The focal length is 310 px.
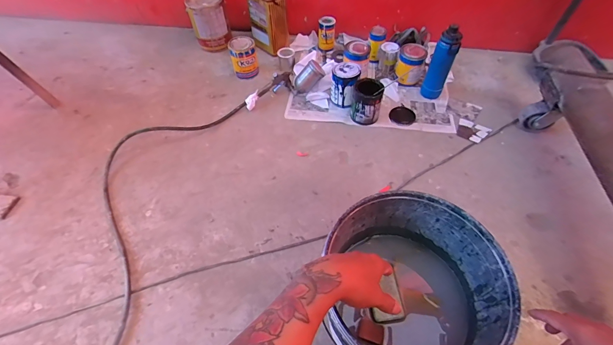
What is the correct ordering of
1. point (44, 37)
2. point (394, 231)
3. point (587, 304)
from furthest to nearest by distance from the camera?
point (44, 37) → point (587, 304) → point (394, 231)

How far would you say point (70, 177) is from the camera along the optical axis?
3.385 feet

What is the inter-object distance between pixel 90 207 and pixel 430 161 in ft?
3.564

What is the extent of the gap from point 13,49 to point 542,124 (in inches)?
88.23

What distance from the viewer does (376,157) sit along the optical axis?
3.457 feet

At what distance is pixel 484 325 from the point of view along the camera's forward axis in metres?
0.543

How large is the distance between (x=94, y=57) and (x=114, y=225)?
0.934 metres

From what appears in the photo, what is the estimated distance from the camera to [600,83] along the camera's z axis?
2.969 ft

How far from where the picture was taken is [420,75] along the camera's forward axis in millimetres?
1264

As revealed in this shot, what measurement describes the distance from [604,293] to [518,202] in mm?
289

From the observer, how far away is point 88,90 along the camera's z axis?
128.8cm

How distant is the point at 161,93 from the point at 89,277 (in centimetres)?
76.2

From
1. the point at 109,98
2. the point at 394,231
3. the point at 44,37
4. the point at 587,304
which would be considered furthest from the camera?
the point at 44,37

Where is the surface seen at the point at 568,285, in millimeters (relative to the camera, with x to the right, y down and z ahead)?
(671, 289, 806)

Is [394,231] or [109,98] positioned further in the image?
[109,98]

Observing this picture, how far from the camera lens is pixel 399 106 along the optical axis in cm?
121.1

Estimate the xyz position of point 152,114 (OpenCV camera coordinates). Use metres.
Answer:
(-0.596, -0.225, 1.213)

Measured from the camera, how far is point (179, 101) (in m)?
1.263

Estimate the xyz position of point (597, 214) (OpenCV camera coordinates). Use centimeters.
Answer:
(78.7, 11.3, 84.9)

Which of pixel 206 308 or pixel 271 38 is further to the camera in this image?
pixel 271 38

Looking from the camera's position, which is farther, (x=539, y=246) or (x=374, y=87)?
(x=374, y=87)

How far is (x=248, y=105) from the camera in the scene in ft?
3.950

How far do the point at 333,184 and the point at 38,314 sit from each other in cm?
84.0
